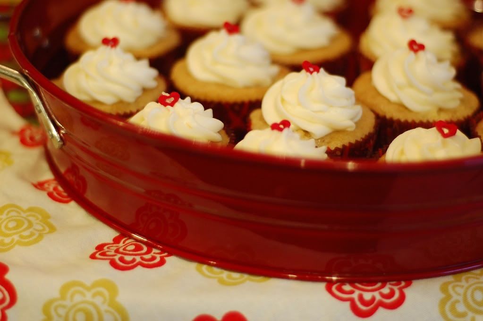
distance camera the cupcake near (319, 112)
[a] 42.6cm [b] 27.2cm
[a]
